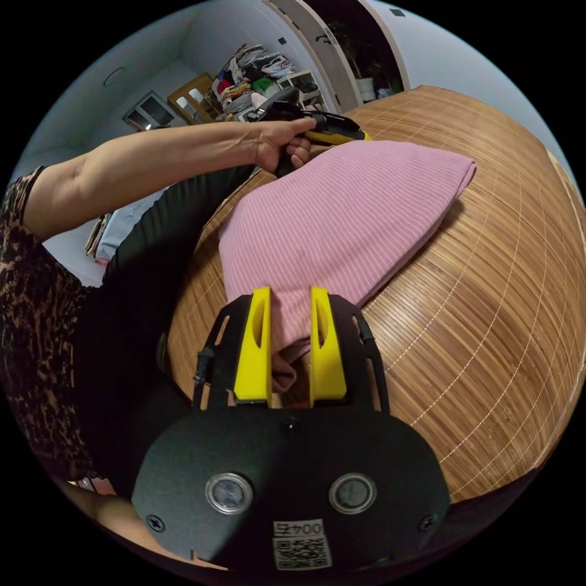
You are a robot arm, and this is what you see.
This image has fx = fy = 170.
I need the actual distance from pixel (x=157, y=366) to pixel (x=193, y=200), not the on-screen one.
43.9 cm
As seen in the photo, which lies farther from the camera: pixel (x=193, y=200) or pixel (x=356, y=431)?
Pixel (x=193, y=200)
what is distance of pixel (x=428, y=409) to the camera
11.4 cm
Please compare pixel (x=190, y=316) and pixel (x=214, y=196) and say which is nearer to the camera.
Pixel (x=190, y=316)
